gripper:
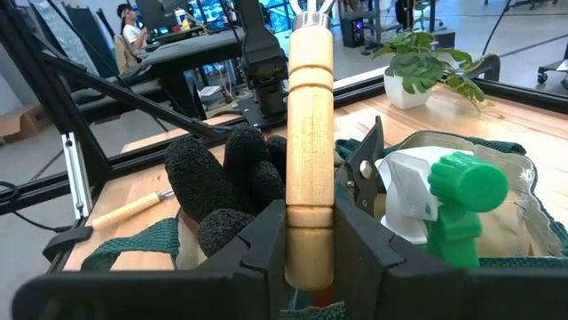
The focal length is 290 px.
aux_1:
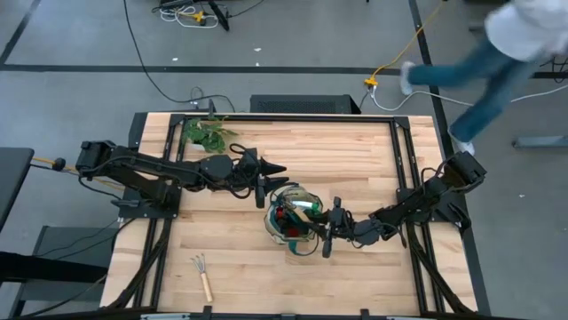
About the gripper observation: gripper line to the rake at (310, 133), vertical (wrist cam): 1 inch up.
